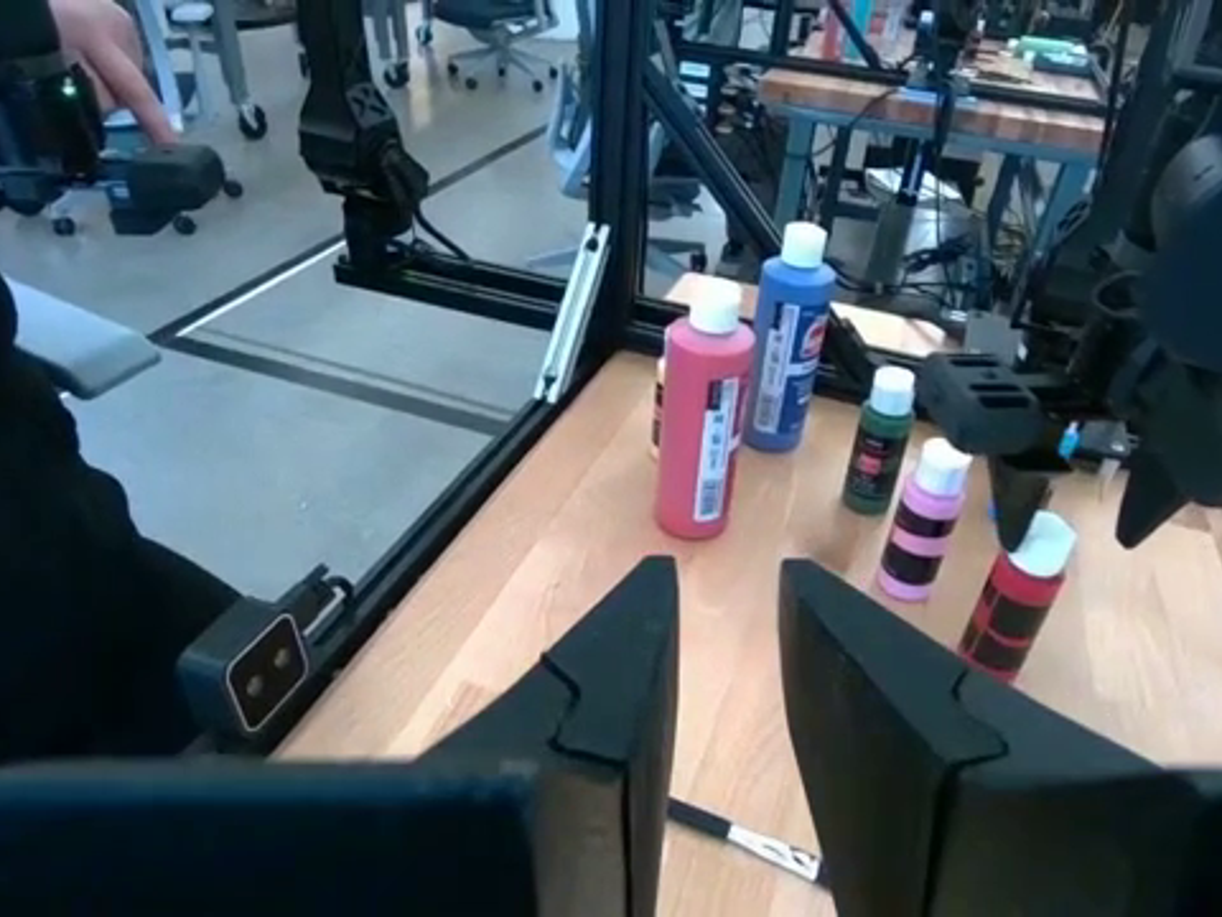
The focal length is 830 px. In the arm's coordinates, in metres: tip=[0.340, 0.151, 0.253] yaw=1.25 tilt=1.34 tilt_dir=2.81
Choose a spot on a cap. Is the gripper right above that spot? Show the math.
Cap: pixel (1045, 551)
Where the gripper would land: below the picture
Error right in the picture ≈ 0.187 m
Error up in the picture ≈ 0.226 m
Picture right, in the arm's axes = (cos(yaw), sin(yaw)) = (cos(1.25), sin(1.25)) = (0.315, 0.949)
Picture up, in the arm's axes = (-sin(yaw), cos(yaw)) = (-0.949, 0.315)
Move = error right × picture right + error up × picture up = 0.187 × (0.315, 0.949) + 0.226 × (-0.949, 0.315) = (-0.156, 0.249) m
Target = tip + move = (0.340, 0.151) + (-0.156, 0.249) = (0.184, 0.400) m
Length of the move = √((-0.156)² + 0.249²) = 0.294 m
Lined up (within 0.02 m)? 0.294 ≥ 0.02, so no
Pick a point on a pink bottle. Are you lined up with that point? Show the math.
Pink bottle: pixel (709, 340)
Where the gripper would land: below the picture
Error right in the picture ≈ 0.025 m
Error up in the picture ≈ 0.335 m
Picture right, in the arm's axes = (cos(yaw), sin(yaw)) = (cos(1.25), sin(1.25)) = (0.315, 0.949)
Picture up, in the arm's axes = (-sin(yaw), cos(yaw)) = (-0.949, 0.315)
Move = error right × picture right + error up × picture up = 0.025 × (0.315, 0.949) + 0.335 × (-0.949, 0.315) = (-0.310, 0.129) m
Target = tip + move = (0.340, 0.151) + (-0.310, 0.129) = (0.030, 0.280) m
Length of the move = √((-0.310)² + 0.129²) = 0.336 m
Lined up (within 0.02 m)? 0.336 ≥ 0.02, so no
